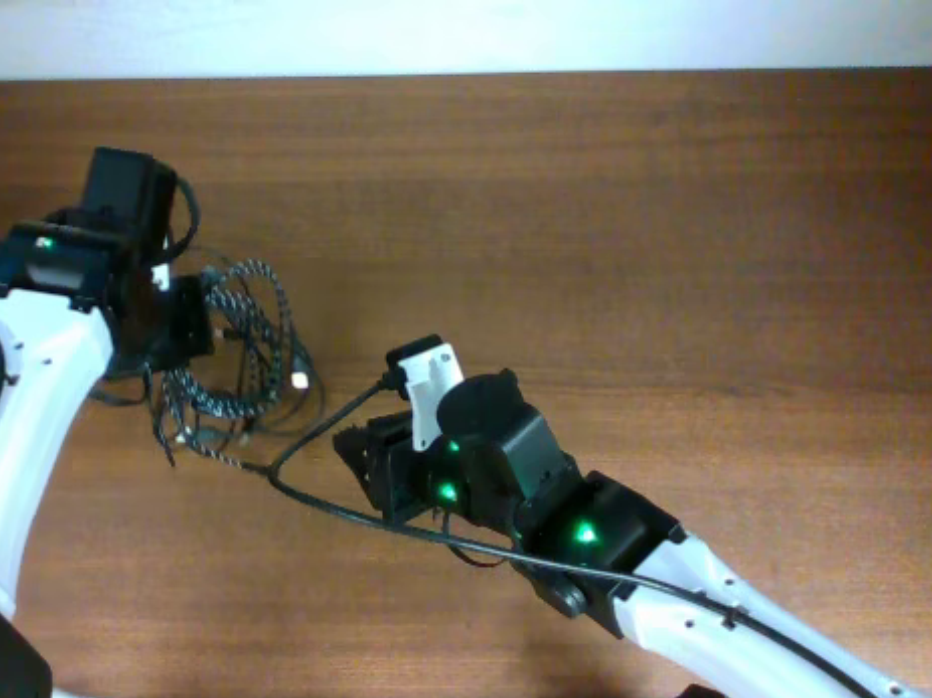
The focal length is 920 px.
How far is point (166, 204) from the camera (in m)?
0.628
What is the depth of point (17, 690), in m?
0.445
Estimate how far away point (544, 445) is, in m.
0.569
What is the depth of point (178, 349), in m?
0.703
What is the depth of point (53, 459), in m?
0.502
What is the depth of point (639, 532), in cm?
55.2
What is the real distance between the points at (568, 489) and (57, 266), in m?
0.346
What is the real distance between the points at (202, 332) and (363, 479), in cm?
17.1
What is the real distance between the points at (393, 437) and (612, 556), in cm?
19.8
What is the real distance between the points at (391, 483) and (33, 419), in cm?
28.5
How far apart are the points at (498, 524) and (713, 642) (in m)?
0.166
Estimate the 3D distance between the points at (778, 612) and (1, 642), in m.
0.398
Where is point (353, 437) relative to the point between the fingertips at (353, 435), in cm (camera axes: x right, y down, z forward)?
-0.1, -0.2, -4.4
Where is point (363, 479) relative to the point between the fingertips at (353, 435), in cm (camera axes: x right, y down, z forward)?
0.7, 3.1, -4.7
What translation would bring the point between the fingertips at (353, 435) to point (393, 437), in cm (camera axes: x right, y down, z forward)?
2.8, -0.5, -8.2
